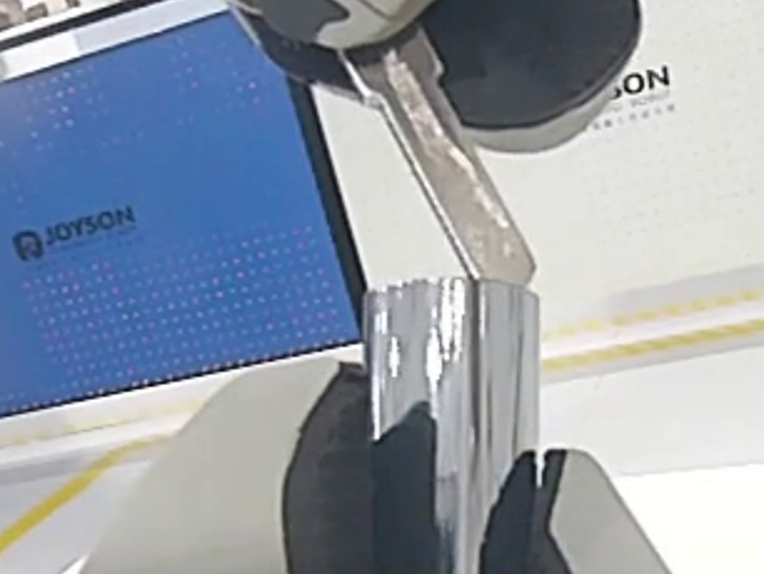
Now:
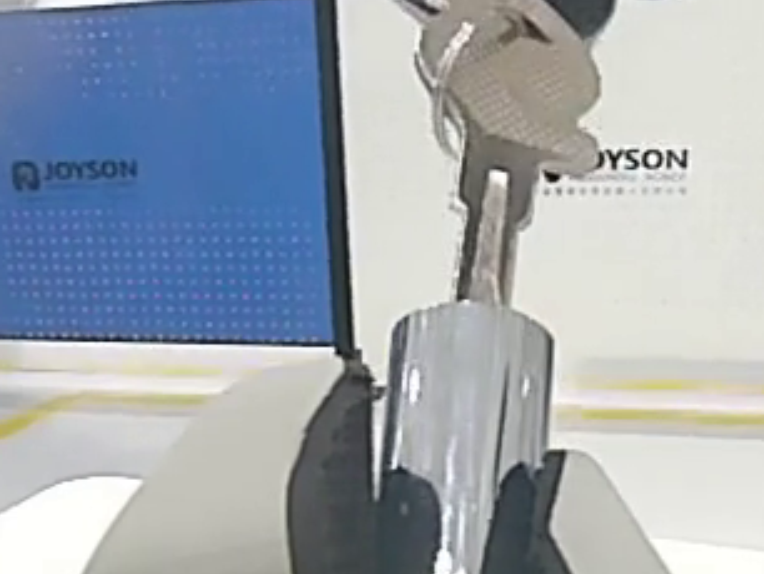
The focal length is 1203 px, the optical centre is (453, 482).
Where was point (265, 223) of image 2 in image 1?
[268, 237]
